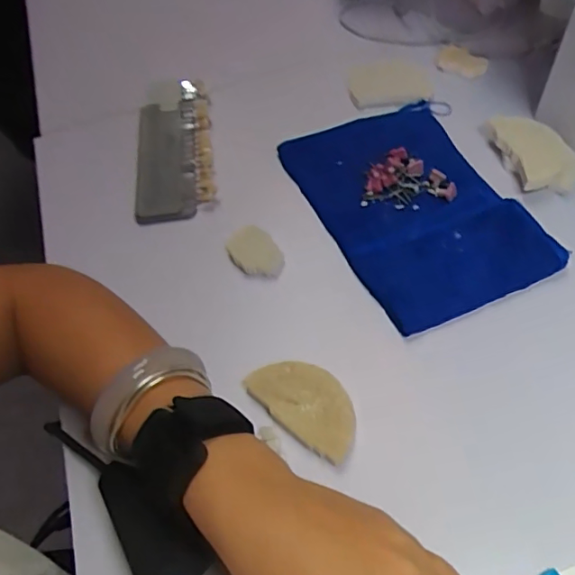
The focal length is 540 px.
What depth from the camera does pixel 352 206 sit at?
1.444ft

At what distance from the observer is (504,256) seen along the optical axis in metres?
0.381

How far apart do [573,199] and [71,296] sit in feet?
1.271

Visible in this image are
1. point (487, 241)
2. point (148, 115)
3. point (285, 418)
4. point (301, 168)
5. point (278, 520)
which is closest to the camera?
point (278, 520)

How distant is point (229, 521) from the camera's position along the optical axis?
226mm

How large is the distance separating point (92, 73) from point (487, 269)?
75.5 centimetres

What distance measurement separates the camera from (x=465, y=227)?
15.91 inches

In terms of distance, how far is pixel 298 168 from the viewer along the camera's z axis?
47.2cm

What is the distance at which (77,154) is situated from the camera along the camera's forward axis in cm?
55.3

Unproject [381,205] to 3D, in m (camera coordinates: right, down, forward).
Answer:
(0.076, -0.067, 0.434)

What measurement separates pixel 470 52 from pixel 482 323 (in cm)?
27.9

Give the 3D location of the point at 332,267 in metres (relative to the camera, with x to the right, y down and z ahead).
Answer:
(0.050, -0.023, 0.603)

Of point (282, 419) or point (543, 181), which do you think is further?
point (543, 181)

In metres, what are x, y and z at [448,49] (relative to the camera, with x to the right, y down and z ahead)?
(0.167, -0.248, 0.557)

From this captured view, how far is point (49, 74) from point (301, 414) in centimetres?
80.0

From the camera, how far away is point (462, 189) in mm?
436

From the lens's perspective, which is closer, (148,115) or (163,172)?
(163,172)

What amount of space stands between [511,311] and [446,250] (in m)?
0.172

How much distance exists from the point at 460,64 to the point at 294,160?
0.712ft

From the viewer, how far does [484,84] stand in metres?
0.533

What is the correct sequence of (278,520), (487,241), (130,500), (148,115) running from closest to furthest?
1. (278,520)
2. (130,500)
3. (487,241)
4. (148,115)

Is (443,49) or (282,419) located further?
(443,49)

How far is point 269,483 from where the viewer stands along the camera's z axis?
0.239m
